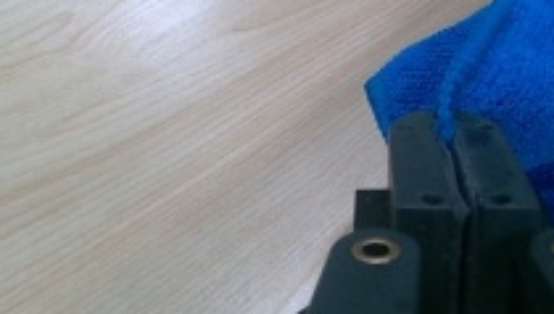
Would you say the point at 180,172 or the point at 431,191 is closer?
the point at 431,191

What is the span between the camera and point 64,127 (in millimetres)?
212

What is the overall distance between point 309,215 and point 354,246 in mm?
118

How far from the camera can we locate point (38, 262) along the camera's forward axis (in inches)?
7.10

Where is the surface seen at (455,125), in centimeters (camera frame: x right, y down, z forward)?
(3.3, -0.6, 10.1)

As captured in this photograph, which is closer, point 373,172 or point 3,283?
point 3,283

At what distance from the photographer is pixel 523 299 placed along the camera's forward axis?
0.072m

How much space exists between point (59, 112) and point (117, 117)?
0.78 inches

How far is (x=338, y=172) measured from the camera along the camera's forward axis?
20.1 centimetres

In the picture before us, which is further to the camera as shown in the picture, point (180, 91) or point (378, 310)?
point (180, 91)

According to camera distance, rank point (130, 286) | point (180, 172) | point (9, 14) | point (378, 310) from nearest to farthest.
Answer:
point (378, 310), point (130, 286), point (180, 172), point (9, 14)

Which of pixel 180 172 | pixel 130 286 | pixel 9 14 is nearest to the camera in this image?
pixel 130 286

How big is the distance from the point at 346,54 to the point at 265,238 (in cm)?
9.5

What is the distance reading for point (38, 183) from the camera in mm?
198

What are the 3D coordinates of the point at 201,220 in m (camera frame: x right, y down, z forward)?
(-0.022, 0.020, 0.189)

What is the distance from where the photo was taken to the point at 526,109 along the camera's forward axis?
11.8 centimetres

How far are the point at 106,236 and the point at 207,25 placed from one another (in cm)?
10.4

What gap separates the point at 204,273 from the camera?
178 millimetres

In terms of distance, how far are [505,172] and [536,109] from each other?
0.045 metres

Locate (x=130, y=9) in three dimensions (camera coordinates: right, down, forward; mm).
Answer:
(-60, -63, 254)

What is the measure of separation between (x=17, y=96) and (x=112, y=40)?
41 mm

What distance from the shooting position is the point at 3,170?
7.92 inches

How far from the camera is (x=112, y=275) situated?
0.178 metres
